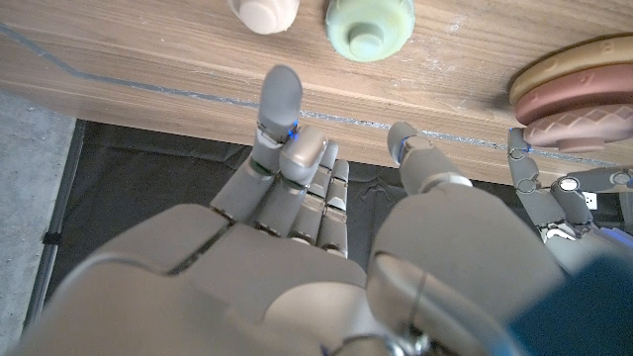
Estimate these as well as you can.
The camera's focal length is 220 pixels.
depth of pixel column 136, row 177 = 54.7 cm
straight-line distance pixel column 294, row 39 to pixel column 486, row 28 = 15.4 cm
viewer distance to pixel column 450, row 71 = 21.8 cm
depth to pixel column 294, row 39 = 20.1 cm
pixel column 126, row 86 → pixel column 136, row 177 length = 29.3 cm
